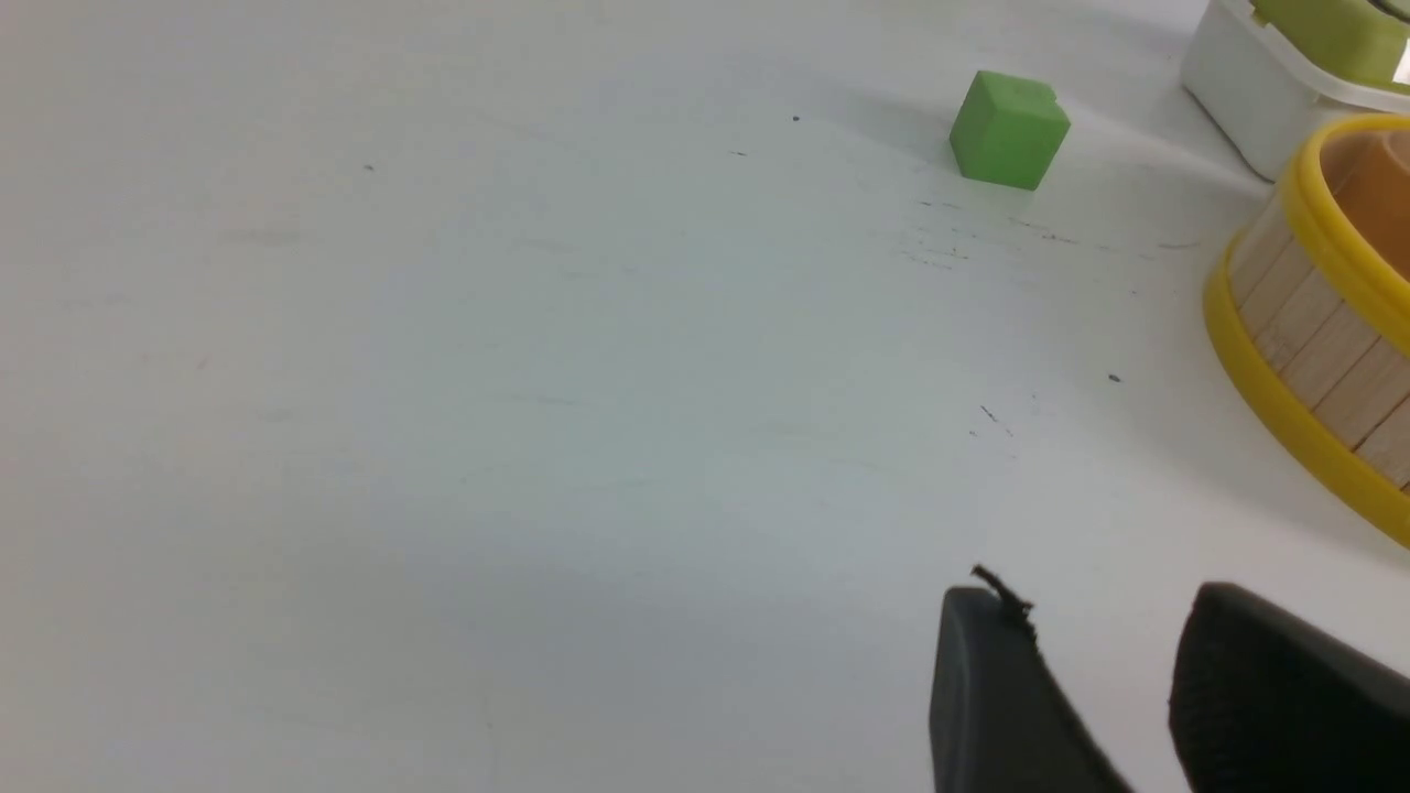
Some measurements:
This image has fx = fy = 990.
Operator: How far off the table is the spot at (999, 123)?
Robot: Its height is 1.2 in.
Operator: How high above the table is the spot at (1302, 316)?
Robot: It's 1.3 in up.
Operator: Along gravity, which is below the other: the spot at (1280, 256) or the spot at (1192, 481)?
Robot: The spot at (1192, 481) is lower.
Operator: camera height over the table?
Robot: It's 7.5 in up.
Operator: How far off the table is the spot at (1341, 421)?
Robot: It's 0.8 in up.
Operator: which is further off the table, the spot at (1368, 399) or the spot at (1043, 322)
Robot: It's the spot at (1368, 399).
